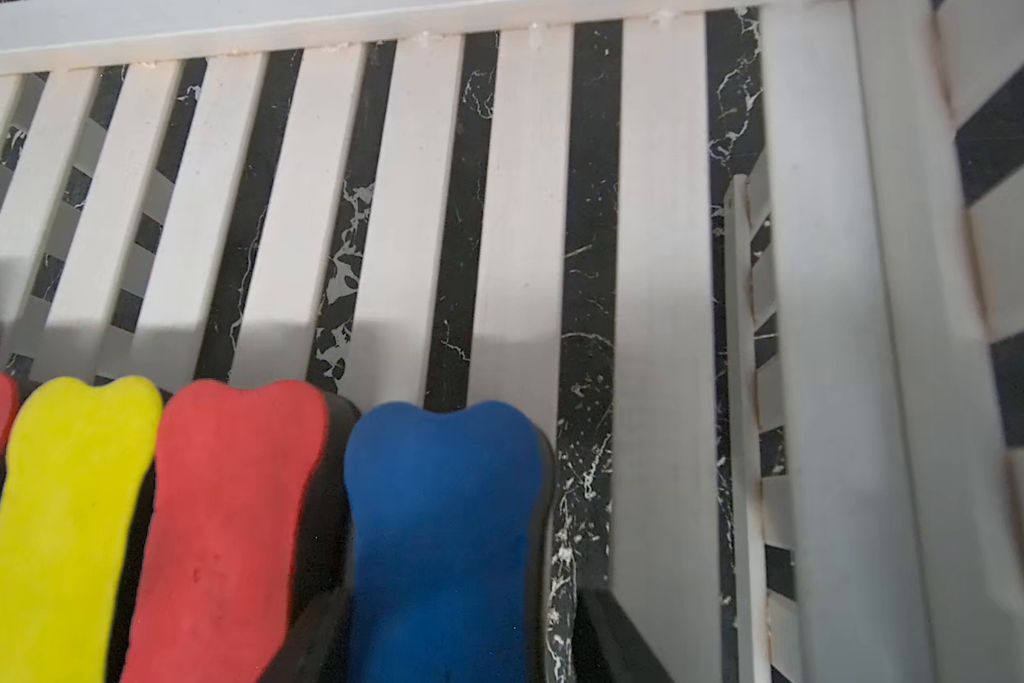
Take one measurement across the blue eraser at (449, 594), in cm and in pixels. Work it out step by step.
Actual span ≈ 3.2 cm
Endpoints: (353, 594), (547, 594)
Span in pixels = 547 − 353 = 194 px
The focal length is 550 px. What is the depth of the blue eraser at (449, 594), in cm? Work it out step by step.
Depth = focal length × actual span / span in pixels = 550 × 3.2 / 194 = 9.1 cm
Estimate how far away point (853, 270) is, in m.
0.11
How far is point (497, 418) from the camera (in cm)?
9.8
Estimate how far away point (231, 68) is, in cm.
16.8
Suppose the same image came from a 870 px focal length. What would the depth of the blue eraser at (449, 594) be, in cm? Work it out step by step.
Depth = focal length × actual span / span in pixels = 870 × 3.2 / 194 = 14.4 cm
